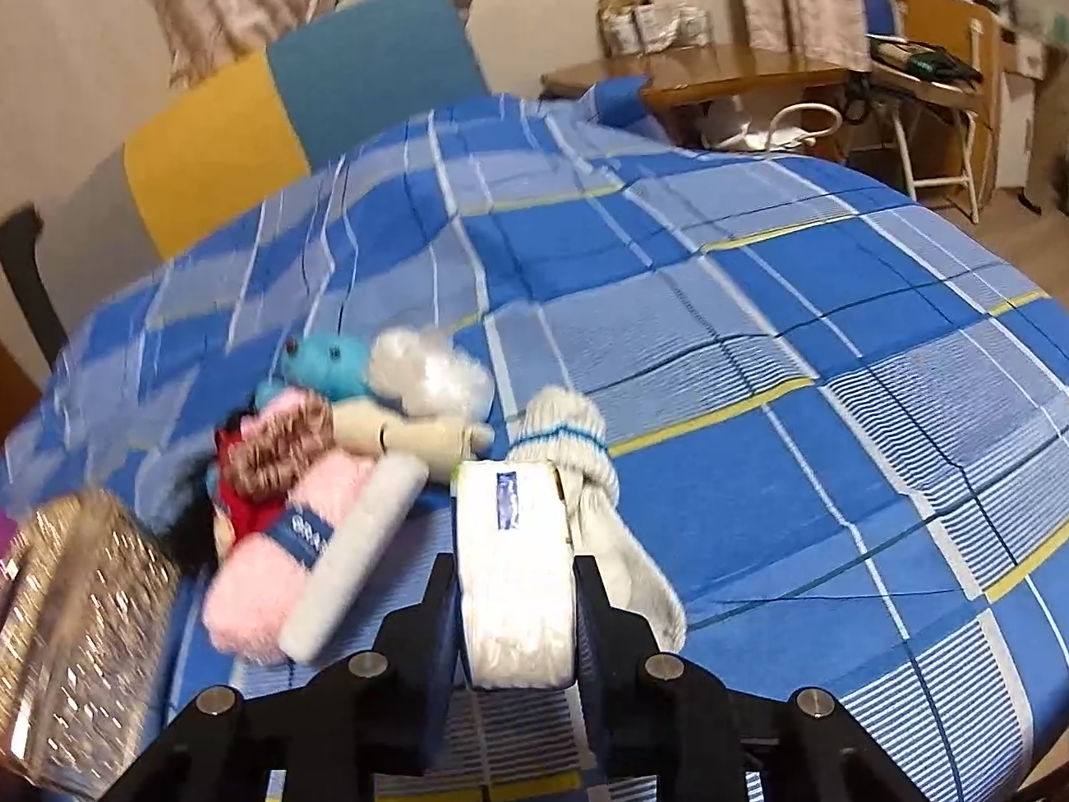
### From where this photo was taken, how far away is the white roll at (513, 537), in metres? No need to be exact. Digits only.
0.11

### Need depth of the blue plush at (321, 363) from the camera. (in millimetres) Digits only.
303

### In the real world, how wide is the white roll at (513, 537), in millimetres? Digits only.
25

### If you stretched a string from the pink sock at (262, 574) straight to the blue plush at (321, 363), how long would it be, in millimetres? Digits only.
147

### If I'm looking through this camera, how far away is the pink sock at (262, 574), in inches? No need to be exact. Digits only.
8

